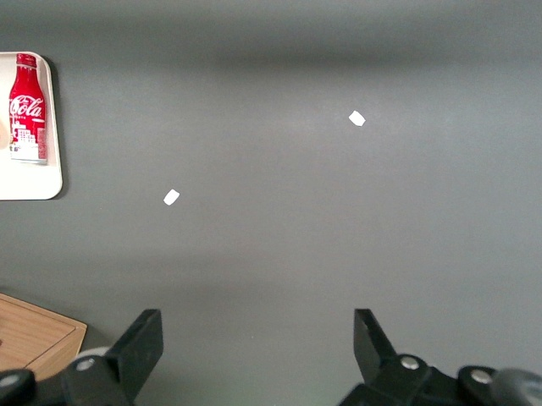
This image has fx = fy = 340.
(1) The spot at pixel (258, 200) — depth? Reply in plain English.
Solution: 59.6 cm, roughly.
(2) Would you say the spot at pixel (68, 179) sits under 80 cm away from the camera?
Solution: yes
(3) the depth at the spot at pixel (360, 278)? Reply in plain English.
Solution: Looks like 62.1 cm.
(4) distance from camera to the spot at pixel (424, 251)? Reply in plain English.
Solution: Approximately 61.4 cm.
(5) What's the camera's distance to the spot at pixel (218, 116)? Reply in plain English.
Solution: Roughly 57.4 cm from the viewpoint.
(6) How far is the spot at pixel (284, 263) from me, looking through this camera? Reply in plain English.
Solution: Depth: 61.3 cm.
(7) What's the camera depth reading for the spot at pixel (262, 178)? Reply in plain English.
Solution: The camera is 59.0 cm from the spot at pixel (262, 178).
